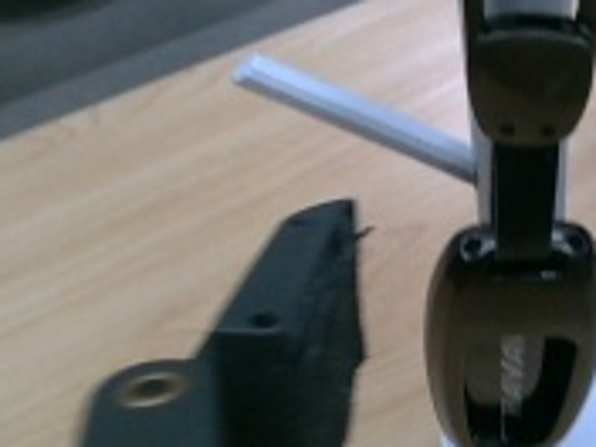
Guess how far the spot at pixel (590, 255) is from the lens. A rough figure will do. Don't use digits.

Fourteen centimetres.

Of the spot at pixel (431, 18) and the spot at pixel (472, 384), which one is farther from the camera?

The spot at pixel (431, 18).

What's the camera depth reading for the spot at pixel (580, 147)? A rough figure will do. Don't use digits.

Thirty-four centimetres.

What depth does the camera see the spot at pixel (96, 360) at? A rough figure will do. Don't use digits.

Thirty-two centimetres.

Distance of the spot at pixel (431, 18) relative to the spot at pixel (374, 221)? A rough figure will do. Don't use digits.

Seventeen centimetres.

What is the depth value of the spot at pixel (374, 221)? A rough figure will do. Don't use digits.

Thirty-four centimetres.

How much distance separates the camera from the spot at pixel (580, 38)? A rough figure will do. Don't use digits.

Eleven centimetres.

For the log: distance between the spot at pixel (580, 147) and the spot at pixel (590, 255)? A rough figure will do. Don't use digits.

Twenty-two centimetres.

